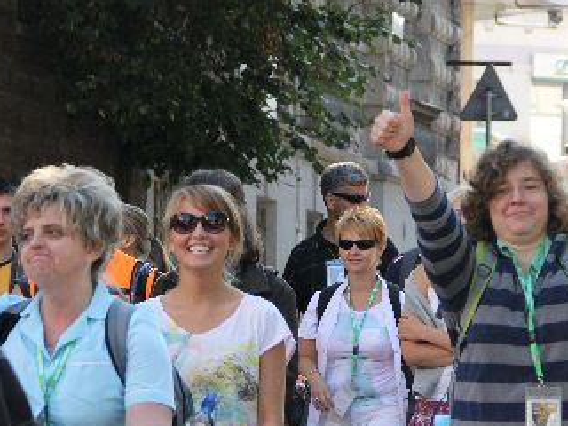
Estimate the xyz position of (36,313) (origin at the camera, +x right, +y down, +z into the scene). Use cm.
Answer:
(-58, 23, 584)

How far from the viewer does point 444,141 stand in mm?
38016

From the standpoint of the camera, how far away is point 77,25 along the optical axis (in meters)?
18.1

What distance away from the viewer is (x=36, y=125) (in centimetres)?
1888

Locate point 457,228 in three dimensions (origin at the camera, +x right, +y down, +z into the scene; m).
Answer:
(0.44, 0.04, 6.31)

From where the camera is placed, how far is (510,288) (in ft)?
20.6

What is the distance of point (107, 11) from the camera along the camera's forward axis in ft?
58.2

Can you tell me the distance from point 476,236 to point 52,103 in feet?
42.4

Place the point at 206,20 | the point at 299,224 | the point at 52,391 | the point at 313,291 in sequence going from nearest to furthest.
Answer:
the point at 52,391, the point at 313,291, the point at 206,20, the point at 299,224

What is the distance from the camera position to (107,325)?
5.72 metres

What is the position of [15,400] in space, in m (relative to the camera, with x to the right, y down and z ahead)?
(-0.48, 0.33, 4.42)

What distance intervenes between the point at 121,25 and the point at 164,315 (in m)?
10.7

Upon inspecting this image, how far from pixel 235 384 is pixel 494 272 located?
53.4 inches

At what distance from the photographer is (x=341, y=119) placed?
19315 mm

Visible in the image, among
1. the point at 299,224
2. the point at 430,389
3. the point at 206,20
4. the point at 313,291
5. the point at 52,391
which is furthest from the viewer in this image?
the point at 299,224

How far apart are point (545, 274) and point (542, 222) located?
0.49 ft

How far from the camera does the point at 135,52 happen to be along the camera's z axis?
18.1 m

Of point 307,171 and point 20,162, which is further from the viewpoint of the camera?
point 307,171

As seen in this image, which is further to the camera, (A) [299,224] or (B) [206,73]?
(A) [299,224]

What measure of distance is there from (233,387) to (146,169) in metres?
12.6

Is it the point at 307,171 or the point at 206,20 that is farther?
the point at 307,171

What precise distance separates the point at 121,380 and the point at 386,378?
4.92m

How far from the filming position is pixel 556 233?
21.2ft
